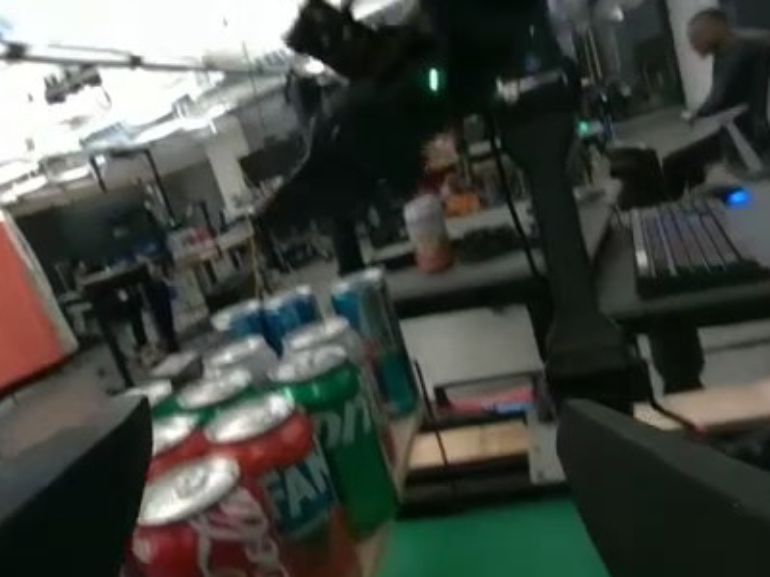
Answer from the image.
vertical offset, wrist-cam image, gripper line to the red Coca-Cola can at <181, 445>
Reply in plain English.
The up/down offset of the red Coca-Cola can at <181, 445> from the tool axis, in the tool frame, is 0.135 m down.
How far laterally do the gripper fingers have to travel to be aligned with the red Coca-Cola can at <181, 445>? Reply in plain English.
Measured left/right from the fingertips, the red Coca-Cola can at <181, 445> sits 0.078 m to the left.
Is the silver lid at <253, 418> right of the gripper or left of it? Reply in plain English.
With respect to the fingers, the silver lid at <253, 418> is located on the left.
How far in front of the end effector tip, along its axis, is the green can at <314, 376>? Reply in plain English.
In the pointing direction, the distance still to close between the jaws and the green can at <314, 376> is 0.261 m.
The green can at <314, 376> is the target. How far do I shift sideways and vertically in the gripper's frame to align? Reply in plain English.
In the gripper frame, pointing the fingers straight at the green can at <314, 376> calls for a shift of 0.002 m to the left and 0.115 m down.
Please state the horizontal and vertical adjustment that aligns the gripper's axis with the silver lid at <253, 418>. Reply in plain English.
The sideways and vertical offset from the gripper's axis to the silver lid at <253, 418> is 0.037 m to the left and 0.119 m down.
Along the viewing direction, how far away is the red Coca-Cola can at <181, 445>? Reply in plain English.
The distance from the camera to the red Coca-Cola can at <181, 445> comes out to 0.355 m.
